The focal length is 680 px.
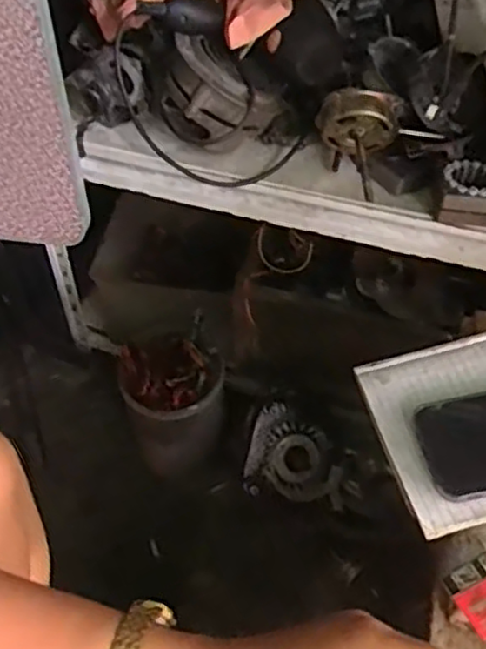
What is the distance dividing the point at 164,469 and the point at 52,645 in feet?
2.034

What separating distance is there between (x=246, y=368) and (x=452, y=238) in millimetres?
370

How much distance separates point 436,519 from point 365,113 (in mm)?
370

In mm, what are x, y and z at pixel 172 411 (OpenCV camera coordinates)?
(-86, 103, 832)

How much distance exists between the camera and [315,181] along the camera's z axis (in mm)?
706

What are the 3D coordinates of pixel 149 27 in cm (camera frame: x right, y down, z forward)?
(-10.1, -32.2, 71.1)

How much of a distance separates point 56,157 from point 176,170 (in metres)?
0.130

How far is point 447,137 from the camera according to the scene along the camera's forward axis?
2.225 feet

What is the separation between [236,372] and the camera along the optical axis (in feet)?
3.131

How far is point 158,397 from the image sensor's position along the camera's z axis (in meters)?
0.834

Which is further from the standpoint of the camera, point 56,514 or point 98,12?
point 56,514

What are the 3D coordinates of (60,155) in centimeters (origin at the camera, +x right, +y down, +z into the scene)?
(-18.6, -17.2, 67.4)

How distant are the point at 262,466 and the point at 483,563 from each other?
345 millimetres

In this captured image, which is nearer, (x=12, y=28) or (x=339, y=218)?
(x=12, y=28)

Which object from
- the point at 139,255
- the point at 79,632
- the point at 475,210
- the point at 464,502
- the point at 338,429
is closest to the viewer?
the point at 79,632

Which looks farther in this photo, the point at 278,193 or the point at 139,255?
the point at 139,255

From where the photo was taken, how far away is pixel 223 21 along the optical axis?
2.185 feet

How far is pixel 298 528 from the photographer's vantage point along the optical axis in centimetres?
92.6

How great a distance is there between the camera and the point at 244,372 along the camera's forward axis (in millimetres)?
955

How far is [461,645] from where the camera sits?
1.684 ft

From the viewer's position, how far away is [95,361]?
1061mm

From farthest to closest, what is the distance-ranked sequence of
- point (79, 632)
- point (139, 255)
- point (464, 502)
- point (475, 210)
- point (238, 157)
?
point (139, 255), point (238, 157), point (475, 210), point (464, 502), point (79, 632)

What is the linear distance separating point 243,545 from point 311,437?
0.205 metres
